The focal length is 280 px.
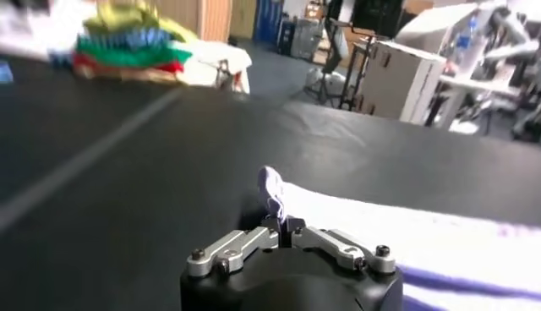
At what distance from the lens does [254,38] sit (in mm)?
7373

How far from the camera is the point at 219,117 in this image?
1.563 ft

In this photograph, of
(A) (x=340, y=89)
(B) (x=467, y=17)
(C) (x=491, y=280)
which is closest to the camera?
(C) (x=491, y=280)

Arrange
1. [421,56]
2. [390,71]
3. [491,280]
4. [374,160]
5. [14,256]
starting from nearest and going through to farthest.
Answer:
[14,256], [491,280], [374,160], [421,56], [390,71]

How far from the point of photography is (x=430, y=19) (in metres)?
2.36

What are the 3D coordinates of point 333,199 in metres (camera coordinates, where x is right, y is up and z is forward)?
(0.070, -0.048, 0.310)

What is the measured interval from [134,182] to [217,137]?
14.9 centimetres

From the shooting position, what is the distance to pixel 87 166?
30.0 cm

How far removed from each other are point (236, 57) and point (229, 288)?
0.94 meters

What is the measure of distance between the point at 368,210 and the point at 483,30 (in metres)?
2.78

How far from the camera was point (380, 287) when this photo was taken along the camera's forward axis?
144mm

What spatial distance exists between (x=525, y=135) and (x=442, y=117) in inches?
34.43

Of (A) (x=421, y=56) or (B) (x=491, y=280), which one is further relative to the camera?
(A) (x=421, y=56)

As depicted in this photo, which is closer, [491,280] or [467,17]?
[491,280]

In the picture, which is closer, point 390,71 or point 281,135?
point 281,135

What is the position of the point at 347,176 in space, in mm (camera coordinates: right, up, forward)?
(101, -27, 370)

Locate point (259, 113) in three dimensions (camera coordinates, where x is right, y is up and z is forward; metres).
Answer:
(-0.021, 0.079, 0.520)

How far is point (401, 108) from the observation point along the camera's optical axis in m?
1.31

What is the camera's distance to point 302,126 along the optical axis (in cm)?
49.7

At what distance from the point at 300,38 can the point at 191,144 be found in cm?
630.1

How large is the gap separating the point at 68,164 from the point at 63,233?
0.11 metres

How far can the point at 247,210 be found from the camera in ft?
0.92

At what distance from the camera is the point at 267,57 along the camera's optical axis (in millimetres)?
5500
